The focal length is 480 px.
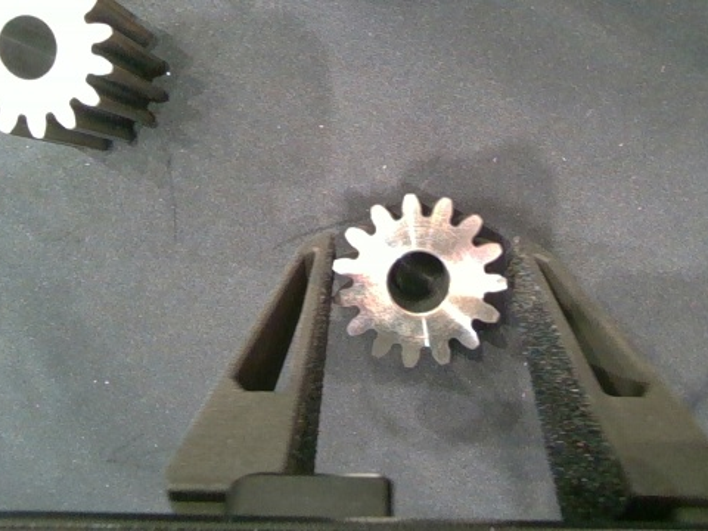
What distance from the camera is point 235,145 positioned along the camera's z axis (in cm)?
13.8

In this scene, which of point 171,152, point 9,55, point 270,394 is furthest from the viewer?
point 171,152

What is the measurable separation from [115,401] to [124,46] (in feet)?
0.34

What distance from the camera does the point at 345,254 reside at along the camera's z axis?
138 millimetres

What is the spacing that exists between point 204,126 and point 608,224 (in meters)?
0.12

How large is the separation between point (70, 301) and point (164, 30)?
84 mm

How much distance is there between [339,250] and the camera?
138mm

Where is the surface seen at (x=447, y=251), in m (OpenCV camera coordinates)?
(0.024, -0.004, 0.119)

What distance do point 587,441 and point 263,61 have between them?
121 millimetres

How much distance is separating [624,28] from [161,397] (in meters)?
0.17

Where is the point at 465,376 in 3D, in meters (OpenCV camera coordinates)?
(0.033, 0.033, 0.141)

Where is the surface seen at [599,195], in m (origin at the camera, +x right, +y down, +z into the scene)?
(0.069, -0.020, 0.131)

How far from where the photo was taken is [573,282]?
102 millimetres

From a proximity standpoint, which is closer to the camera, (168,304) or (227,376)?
(227,376)

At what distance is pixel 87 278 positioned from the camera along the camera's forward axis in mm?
147

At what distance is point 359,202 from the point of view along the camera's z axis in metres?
0.14

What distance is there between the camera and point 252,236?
0.14 meters

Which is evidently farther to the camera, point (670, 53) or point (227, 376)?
point (670, 53)

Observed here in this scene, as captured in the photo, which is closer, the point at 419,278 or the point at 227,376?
the point at 227,376

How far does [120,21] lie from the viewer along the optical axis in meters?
0.12

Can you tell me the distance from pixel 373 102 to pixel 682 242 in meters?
0.10

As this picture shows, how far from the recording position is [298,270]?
0.11 metres

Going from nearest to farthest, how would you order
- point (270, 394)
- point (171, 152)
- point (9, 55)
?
point (270, 394) < point (9, 55) < point (171, 152)
